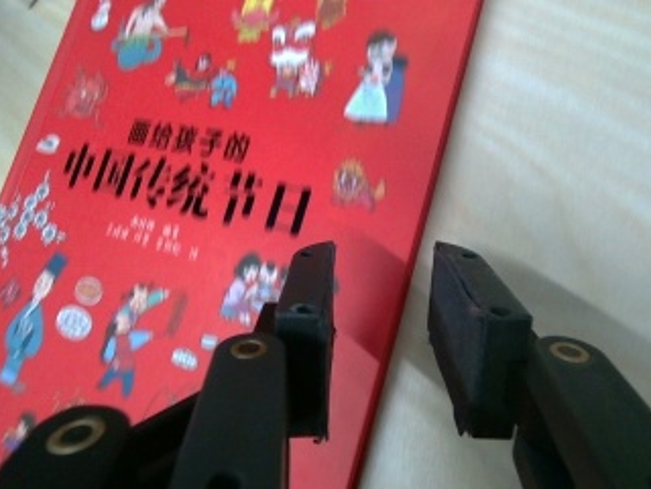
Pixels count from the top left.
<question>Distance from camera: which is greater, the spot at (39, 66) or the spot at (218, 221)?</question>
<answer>The spot at (39, 66).</answer>
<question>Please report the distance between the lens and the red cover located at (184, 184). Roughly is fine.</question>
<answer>155mm.</answer>
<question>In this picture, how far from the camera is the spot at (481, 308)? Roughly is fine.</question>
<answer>70mm.</answer>
